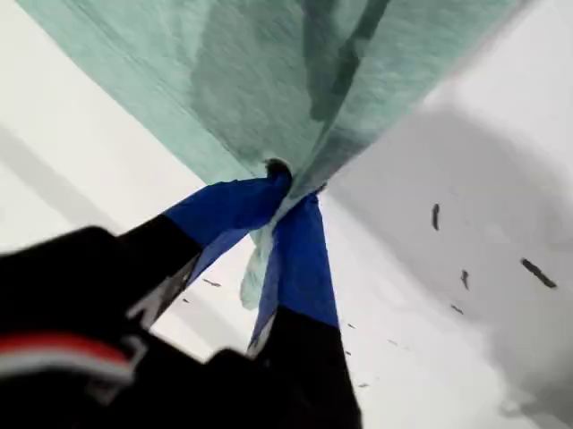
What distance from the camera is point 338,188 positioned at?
0.176 meters

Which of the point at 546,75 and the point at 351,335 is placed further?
the point at 351,335

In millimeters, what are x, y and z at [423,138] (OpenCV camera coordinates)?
(48, -26, 150)

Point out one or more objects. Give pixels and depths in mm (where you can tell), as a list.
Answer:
- table [466,206]: 160 mm
- tshirt [295,80]

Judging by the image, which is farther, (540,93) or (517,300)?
(517,300)

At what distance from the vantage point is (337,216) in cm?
18.5

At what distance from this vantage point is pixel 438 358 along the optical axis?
0.221 m

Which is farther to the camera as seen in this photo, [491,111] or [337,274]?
[337,274]

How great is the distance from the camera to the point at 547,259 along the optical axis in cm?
16.3

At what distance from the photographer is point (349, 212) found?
18.1 centimetres

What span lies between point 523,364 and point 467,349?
0.024m

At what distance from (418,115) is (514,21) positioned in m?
0.037

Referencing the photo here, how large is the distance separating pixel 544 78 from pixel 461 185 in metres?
0.043

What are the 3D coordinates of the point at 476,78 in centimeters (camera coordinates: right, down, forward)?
(5.8, -4.1, 13.3)

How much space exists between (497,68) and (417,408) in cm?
20.1

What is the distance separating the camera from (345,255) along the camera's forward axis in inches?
7.78

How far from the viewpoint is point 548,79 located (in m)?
0.126

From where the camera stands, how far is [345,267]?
7.98 inches
